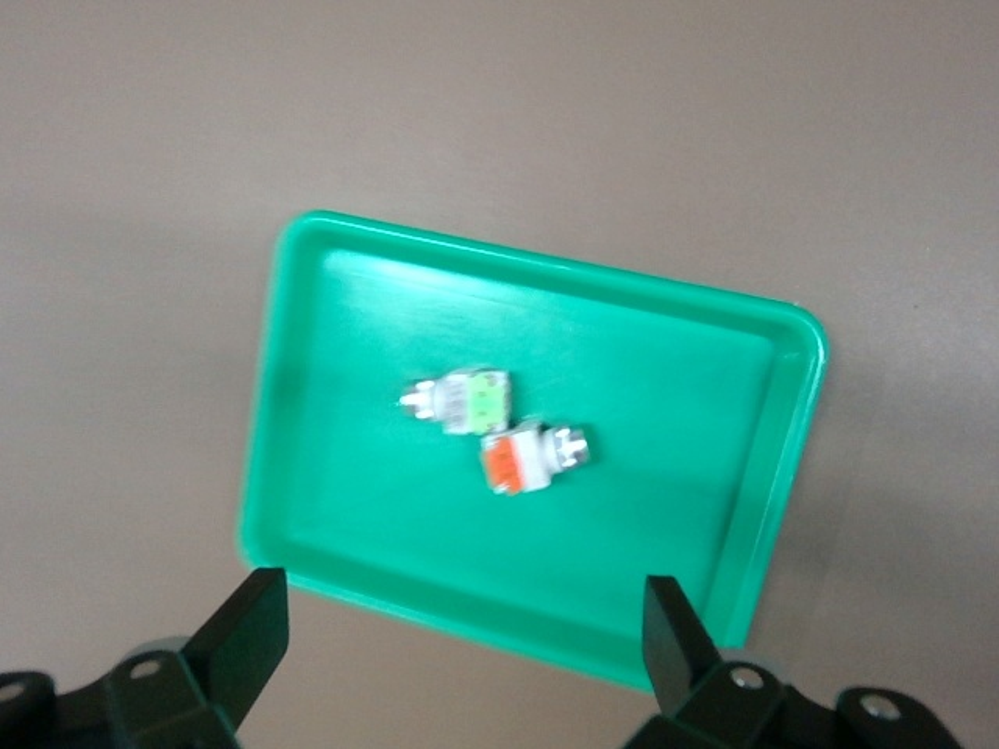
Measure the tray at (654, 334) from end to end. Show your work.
Actual size ≈ 33.9 cm
Edges: (255, 404), (784, 510)
Size in the image = √((784 - 255)² + (510 - 404)²) = 540 px
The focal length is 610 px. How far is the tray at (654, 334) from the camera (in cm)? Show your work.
Depth = focal length · actual size / size in the image = 610 · 33.9 / 540 = 38.3 cm
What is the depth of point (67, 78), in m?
0.411
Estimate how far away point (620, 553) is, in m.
0.395
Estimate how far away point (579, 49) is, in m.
0.357
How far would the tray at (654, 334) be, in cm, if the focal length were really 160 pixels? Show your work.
Depth = focal length · actual size / size in the image = 160 · 33.9 / 540 = 10.0 cm
